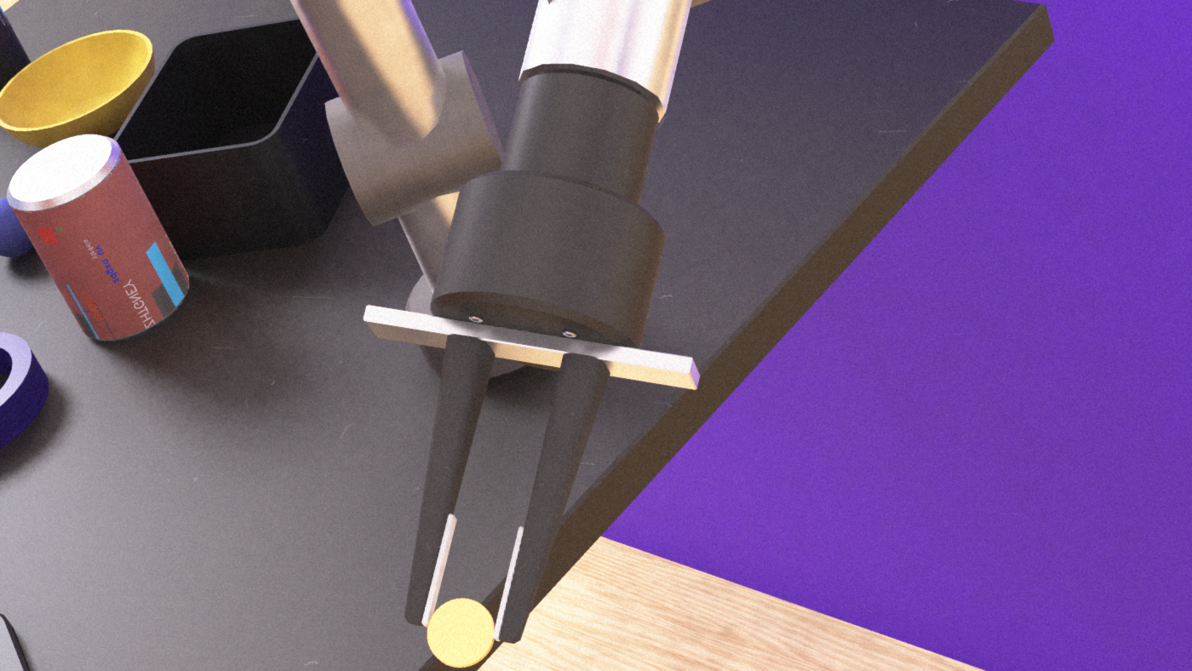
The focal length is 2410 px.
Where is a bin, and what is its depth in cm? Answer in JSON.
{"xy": [230, 109], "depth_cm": 163.7}
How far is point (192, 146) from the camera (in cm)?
160.7
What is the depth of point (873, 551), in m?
2.264
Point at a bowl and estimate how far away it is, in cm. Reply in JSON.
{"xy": [77, 88], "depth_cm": 175.4}
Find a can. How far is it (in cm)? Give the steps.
Pixel: (99, 238)
Edges: (48, 146), (152, 328)
Span in the image = √((152 − 48)² + (328 − 146)²) = 210 px
Actual span ≈ 12.7 cm
Distance = focal length × actual span / span in the image = 2410 × 12.7 / 210 = 145.7 cm
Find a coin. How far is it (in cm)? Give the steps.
Pixel: (461, 633)
Edges: (426, 633), (493, 633)
Span in the image = 493 − 426 = 67 px
Actual span ≈ 2.3 cm
Distance = focal length × actual span / span in the image = 2410 × 2.3 / 67 = 82.7 cm
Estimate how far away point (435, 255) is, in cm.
130.4
